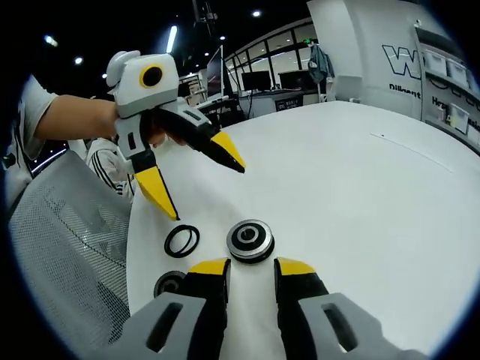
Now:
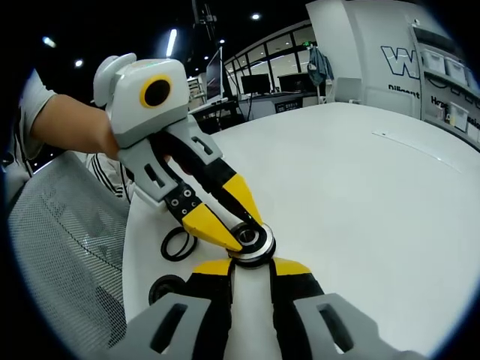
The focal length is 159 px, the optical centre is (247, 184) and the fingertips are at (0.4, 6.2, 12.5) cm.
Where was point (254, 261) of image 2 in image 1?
[254, 258]
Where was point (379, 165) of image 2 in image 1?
[376, 167]
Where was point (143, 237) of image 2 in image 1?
[147, 233]
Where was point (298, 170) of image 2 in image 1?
[297, 170]
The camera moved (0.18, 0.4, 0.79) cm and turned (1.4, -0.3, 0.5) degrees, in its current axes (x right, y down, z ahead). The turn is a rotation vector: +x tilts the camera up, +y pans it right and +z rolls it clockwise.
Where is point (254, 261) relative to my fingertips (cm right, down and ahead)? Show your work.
Same point in image 1: (254, 258)
Lens distortion: small
With the camera's turn undone = (254, 258) rotated by (-1.4, 0.3, -0.5) degrees = (256, 263)
Disparity in x = 256 − 254 = 2 px, too small to triangulate
Depth by eye ≈ 11.6 cm
Right of the camera ≈ 0.6 cm
Down from the camera ≈ 6.2 cm
Offset = (right, down, depth) − fingertips = (0.6, 6.2, 11.6) − (0.4, 6.2, 12.5) = (0.2, 0.0, -0.9) cm
Between the fingers? yes
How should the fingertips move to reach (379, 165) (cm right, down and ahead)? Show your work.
Same point in image 1: (376, 167)
Lens distortion: too large to triangulate
Depth by eye ≈ 19.3 cm
Right of the camera ≈ 21.7 cm
Down from the camera ≈ -3.1 cm
Offset = (right, down, depth) − fingertips = (21.7, -3.1, 19.3) − (0.4, 6.2, 12.5) = (21.3, -9.3, 6.8) cm
Between the fingers? no
